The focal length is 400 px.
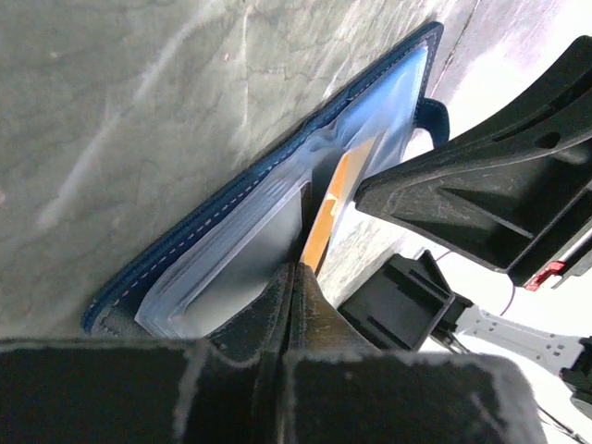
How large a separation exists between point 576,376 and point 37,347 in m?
0.553

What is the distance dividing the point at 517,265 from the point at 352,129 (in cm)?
10.8

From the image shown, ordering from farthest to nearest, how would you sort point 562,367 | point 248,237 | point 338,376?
point 562,367 → point 248,237 → point 338,376

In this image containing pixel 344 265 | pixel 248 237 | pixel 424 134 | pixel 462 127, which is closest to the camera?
pixel 248 237

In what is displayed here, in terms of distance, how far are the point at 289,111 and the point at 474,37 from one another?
151mm

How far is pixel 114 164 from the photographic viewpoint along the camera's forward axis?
78mm

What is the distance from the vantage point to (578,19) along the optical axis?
0.485 metres

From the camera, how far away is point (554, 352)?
1.583ft

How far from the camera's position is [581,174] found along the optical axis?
157 millimetres

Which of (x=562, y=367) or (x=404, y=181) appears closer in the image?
(x=404, y=181)

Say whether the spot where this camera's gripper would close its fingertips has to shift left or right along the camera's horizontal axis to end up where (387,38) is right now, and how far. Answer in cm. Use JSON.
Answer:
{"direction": "right", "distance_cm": 3.0}

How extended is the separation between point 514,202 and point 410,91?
0.231 feet

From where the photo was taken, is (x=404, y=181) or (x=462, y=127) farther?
(x=462, y=127)

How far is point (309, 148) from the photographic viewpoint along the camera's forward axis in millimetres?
129

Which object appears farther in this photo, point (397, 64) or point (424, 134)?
point (424, 134)

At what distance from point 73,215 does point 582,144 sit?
17.6 centimetres

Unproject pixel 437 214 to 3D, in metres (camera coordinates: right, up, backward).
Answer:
(0.066, 0.004, -0.183)

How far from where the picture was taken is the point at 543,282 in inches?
6.96

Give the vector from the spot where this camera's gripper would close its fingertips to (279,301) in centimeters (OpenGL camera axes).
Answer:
(-0.5, -0.2, 4.6)

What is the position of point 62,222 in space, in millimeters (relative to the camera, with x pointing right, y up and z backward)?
(-44, 0, -77)

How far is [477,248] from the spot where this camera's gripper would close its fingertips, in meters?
0.096

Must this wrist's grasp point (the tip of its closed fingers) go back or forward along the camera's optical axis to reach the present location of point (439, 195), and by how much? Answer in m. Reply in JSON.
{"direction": "forward", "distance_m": 0.027}

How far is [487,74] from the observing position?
283 mm

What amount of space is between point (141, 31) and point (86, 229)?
40mm

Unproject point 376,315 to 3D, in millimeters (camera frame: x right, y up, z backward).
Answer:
(75, -87, -368)

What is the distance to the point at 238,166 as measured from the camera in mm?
111

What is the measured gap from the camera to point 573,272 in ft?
0.569
